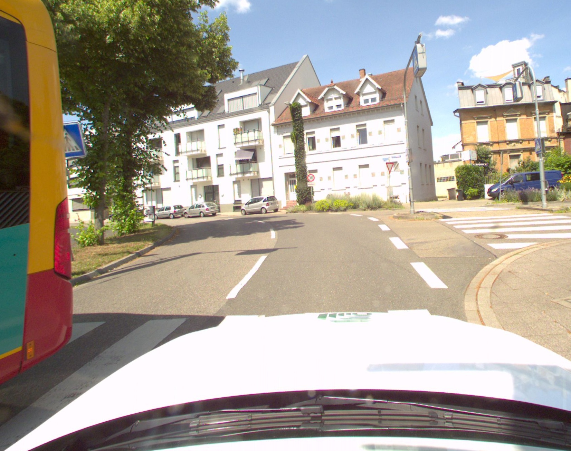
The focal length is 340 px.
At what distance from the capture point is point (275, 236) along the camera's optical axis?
11.2 metres

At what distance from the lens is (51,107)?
2.80 metres

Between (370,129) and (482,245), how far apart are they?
2286cm

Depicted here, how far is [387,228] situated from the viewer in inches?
419

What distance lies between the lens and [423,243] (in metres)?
7.72

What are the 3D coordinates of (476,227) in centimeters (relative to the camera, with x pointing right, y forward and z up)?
(565, 918, -10)

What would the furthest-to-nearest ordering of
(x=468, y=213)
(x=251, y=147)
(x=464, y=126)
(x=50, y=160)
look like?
(x=251, y=147) > (x=464, y=126) > (x=468, y=213) > (x=50, y=160)

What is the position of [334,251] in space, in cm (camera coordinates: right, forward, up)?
(114, 758, -57)

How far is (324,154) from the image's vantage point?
30.7 meters

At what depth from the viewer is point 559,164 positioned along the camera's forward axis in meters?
22.5

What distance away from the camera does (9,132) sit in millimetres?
2699

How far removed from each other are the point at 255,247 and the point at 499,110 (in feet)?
92.0

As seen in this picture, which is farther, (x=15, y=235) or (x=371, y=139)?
(x=371, y=139)

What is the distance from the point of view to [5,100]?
9.29 ft

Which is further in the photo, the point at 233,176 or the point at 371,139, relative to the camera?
the point at 233,176

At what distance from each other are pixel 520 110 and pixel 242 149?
27.0 m

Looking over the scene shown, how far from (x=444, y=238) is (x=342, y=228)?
4242 millimetres

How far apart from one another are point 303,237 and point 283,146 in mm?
24193

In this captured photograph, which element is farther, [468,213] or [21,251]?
[468,213]

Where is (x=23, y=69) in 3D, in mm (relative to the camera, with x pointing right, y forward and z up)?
(-1888, 2693, 1144)

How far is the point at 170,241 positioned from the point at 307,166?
15989mm

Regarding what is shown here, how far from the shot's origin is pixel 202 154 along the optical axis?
3897 cm

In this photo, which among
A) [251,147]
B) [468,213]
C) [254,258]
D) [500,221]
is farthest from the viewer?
[251,147]
